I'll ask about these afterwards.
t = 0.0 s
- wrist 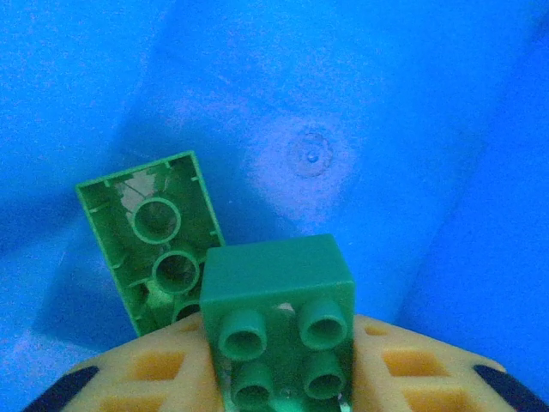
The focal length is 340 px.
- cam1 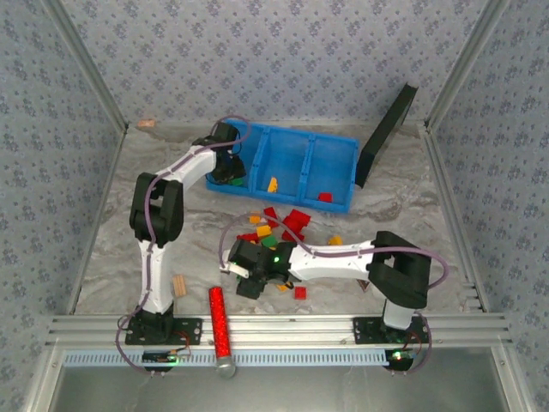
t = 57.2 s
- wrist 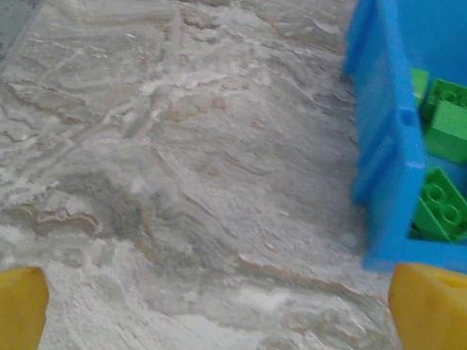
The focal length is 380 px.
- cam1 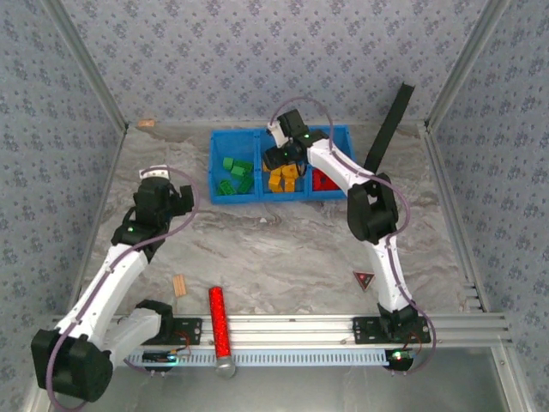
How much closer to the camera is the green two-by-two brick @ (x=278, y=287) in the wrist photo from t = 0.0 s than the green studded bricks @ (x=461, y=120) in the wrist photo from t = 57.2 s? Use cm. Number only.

23.2

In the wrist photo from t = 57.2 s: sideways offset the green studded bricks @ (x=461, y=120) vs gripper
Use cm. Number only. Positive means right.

19.7

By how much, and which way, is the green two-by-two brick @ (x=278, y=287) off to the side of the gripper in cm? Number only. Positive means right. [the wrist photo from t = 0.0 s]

-0.1

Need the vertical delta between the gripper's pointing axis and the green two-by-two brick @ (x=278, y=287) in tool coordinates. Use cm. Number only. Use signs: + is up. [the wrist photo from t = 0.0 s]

2.7

